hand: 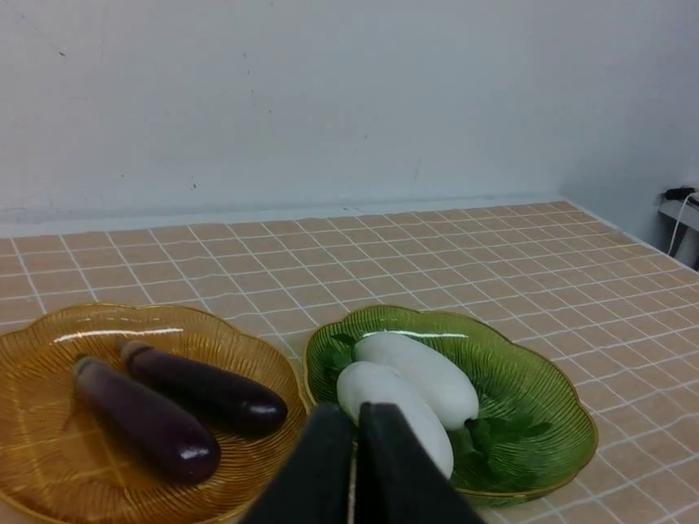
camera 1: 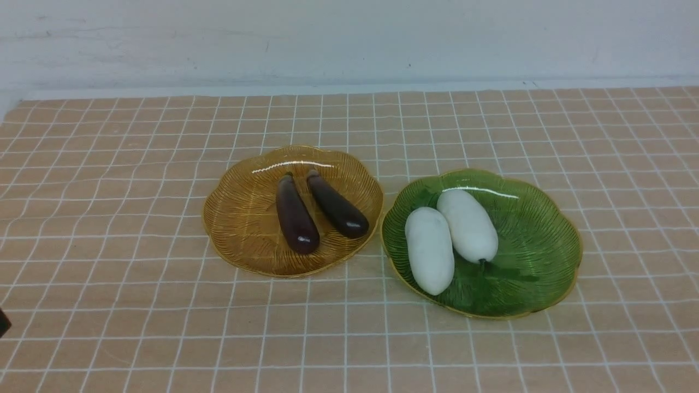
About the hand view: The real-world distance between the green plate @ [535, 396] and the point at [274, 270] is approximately 303 millimeters.
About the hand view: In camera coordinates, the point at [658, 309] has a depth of 924 millimeters.
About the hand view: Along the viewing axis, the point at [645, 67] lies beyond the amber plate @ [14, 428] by 638 millimeters.
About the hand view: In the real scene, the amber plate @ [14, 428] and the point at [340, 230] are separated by 496 millimeters, point to point.
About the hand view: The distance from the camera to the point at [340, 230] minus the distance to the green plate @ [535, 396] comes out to 261 millimeters.
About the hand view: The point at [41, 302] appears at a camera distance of 646 millimeters.
